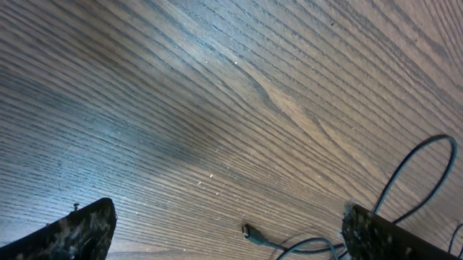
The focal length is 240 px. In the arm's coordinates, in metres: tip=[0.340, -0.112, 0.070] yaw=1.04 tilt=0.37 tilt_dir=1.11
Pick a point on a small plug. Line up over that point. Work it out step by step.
Small plug: at (251, 233)
Spot straight below the gripper: (189, 133)
Gap right in the image ≈ 0.054 m
Gap up in the image ≈ -0.117 m
Image right, in the arm's axes = (cos(yaw), sin(yaw)) = (cos(1.04), sin(1.04)) = (0.506, 0.862)
Image up, in the arm's axes = (-sin(yaw), cos(yaw)) = (-0.862, 0.506)
Move = gap right × image right + gap up × image up = 0.054 × (0.506, 0.862) + (-0.117) × (-0.862, 0.506) = (0.128, -0.013) m
New position = tip + move = (0.340, -0.112) + (0.128, -0.013) = (0.468, -0.125) m
Length of the move = √(0.128² + (-0.013)²) = 0.129 m
Lined up to begin with (within 0.02 m)? 0.129 ≥ 0.02, so no
